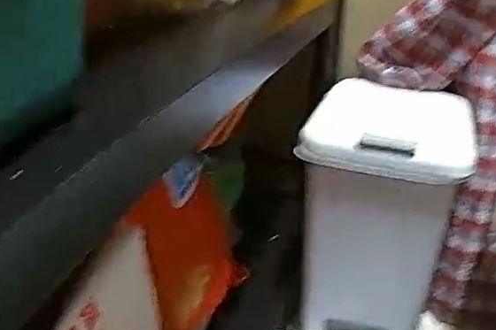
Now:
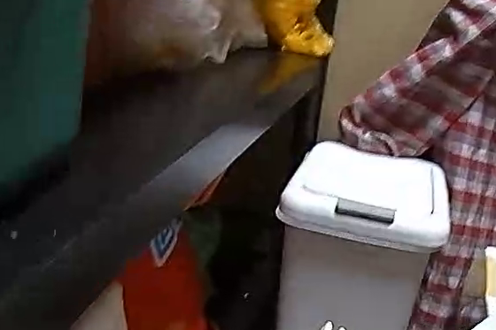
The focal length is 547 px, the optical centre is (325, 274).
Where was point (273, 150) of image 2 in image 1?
[291, 88]
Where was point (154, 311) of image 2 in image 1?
[176, 254]
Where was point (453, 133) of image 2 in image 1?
[474, 66]
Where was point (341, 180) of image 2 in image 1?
[363, 116]
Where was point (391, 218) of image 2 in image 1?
[413, 151]
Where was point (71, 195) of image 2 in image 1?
[76, 133]
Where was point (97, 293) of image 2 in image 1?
[105, 227]
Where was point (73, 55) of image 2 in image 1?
out of view
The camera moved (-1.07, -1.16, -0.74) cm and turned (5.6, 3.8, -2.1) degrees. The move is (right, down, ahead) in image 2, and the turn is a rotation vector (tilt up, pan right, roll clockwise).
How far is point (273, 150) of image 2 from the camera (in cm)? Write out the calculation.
Match in image 1: (291, 88)
Lens distortion: too large to triangulate
Depth ≈ 79.5 cm
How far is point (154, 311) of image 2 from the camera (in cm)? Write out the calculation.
Match in image 1: (176, 254)
Lens distortion: too large to triangulate
Depth ≈ 49.4 cm
